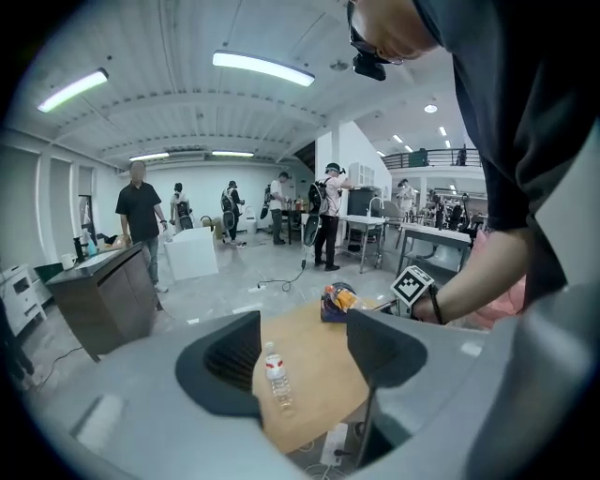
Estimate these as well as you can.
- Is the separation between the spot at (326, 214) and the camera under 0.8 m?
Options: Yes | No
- No
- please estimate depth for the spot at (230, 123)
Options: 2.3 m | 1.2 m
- 2.3 m
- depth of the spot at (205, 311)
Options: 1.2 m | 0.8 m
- 1.2 m
